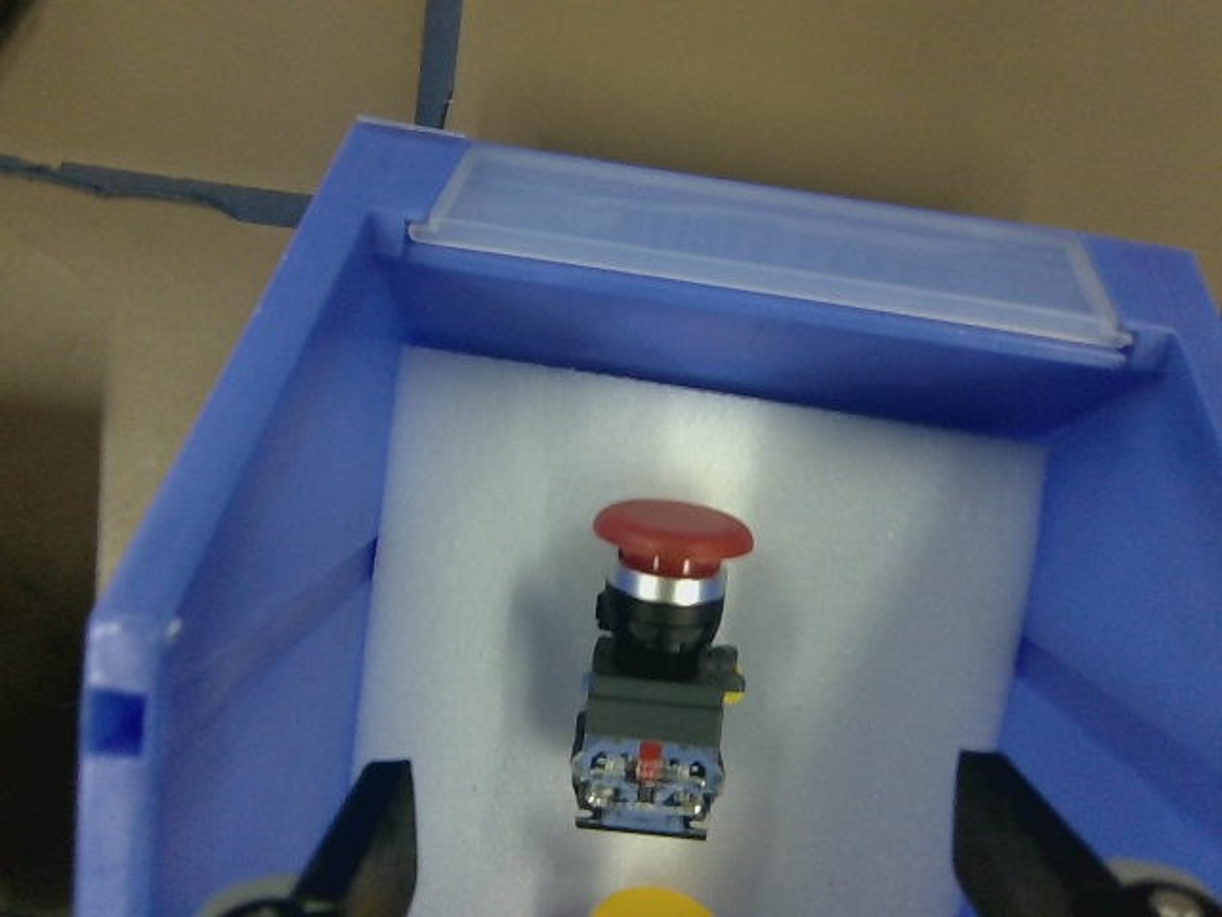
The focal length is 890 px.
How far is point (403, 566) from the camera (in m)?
0.234
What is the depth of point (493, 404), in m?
0.229
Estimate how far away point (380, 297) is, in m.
0.200
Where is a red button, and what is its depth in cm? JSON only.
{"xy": [663, 535], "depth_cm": 20.1}
